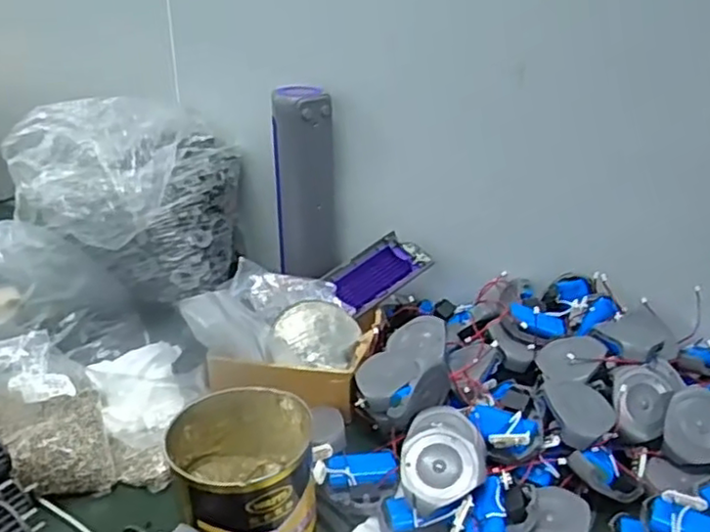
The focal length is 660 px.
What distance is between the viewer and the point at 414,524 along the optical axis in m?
0.584

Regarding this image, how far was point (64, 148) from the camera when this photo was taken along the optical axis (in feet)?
3.134

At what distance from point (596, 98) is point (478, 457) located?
0.653 metres

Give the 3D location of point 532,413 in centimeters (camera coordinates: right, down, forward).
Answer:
(17.9, 14.8, 65.8)

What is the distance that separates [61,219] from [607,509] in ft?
2.358

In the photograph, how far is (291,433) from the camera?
61.1 centimetres

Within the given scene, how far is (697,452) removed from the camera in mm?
635

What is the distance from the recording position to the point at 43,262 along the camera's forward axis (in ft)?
2.773

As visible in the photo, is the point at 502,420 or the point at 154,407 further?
the point at 154,407

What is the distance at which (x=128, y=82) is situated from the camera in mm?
1523

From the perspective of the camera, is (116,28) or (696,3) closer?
(696,3)

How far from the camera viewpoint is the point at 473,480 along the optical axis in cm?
58.6

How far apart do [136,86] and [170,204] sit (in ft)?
2.482

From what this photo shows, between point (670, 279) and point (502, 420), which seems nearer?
point (502, 420)

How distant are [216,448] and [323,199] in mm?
407

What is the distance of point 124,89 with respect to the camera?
5.011ft

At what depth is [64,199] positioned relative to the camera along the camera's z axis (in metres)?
0.848

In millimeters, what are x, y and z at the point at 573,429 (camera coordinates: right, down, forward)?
(212, 159, 630)

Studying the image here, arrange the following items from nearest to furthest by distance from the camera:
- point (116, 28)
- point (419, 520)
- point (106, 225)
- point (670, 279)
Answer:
1. point (419, 520)
2. point (106, 225)
3. point (670, 279)
4. point (116, 28)

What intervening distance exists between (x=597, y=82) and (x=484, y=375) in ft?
1.788

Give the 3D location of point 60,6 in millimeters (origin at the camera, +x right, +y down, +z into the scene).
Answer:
(-640, -564, 1464)

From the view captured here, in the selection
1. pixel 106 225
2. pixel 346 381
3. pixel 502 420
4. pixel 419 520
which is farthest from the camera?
pixel 106 225

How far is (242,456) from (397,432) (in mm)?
156
